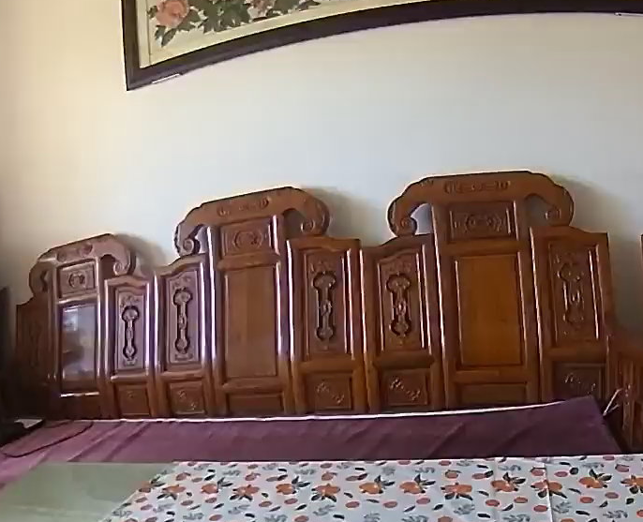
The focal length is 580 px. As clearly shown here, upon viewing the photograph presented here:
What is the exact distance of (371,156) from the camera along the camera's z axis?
173.2 centimetres

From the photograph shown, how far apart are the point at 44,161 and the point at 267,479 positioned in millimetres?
1757

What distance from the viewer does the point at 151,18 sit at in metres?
1.919

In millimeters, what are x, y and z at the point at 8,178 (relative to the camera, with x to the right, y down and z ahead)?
(-1301, -427, 2185)

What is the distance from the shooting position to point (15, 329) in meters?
2.124

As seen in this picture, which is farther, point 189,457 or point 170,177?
point 170,177

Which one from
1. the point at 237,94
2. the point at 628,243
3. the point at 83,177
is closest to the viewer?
the point at 628,243

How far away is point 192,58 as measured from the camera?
188.0cm

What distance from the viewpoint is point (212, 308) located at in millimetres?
1823

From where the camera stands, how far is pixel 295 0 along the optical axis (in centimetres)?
175.9

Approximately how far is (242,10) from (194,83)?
297 millimetres

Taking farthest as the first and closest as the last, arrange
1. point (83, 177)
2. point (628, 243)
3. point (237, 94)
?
point (83, 177)
point (237, 94)
point (628, 243)

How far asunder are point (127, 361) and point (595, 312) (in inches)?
59.06

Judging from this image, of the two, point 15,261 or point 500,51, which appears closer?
point 500,51

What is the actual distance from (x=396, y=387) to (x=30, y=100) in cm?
184.9

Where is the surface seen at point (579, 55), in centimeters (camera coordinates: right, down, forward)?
(72.7, -65.5, 152.7)

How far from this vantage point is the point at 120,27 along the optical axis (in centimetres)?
197.9

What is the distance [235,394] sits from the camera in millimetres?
1744

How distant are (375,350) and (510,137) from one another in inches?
29.20

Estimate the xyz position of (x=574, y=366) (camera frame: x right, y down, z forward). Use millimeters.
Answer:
(682, 261, 1439)

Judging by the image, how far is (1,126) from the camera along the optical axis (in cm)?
218.8

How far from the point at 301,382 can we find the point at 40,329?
3.688ft
